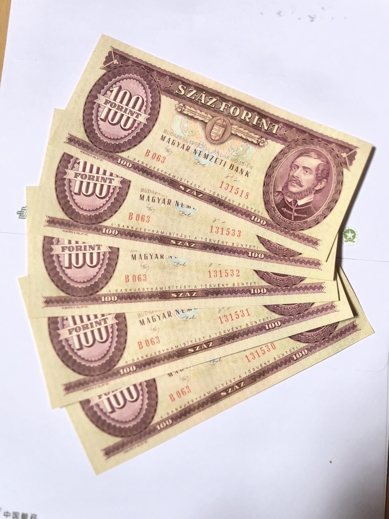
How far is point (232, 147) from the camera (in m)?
0.236
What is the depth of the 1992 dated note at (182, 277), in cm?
23.0
